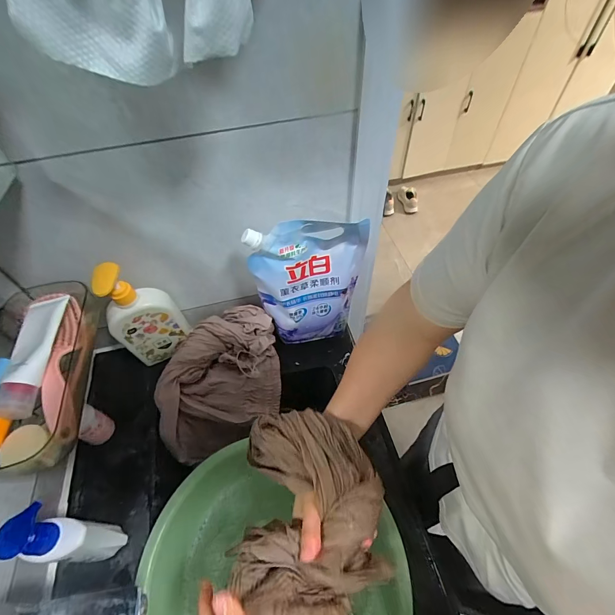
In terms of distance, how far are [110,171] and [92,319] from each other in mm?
243

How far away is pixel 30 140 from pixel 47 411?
0.312 metres

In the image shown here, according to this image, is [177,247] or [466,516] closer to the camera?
[466,516]

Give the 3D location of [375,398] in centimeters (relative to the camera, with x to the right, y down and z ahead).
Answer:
(8.3, 11.1, 39.7)

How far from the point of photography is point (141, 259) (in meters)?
0.501

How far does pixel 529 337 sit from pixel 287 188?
37.1 centimetres

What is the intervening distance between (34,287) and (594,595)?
661 mm

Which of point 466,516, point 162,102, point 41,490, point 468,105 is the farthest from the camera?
point 468,105

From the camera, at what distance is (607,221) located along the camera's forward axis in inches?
6.78

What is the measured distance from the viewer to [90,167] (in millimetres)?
386

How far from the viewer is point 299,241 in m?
0.489

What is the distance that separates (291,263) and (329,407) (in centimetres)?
22.1

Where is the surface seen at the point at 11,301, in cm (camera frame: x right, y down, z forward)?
(-42.5, -0.9, 46.9)

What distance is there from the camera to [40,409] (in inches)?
15.88

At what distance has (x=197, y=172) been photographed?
16.38 inches

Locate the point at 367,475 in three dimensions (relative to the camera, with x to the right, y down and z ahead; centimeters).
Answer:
(6.6, 18.3, 35.7)

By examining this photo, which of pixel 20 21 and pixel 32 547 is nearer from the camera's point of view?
pixel 20 21

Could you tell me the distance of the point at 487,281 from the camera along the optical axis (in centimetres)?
24.4

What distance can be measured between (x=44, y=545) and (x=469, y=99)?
108.94 inches

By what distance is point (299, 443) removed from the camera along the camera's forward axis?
0.350m

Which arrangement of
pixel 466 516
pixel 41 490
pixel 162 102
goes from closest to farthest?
pixel 162 102 < pixel 466 516 < pixel 41 490

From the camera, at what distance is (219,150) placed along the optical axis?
0.406 metres
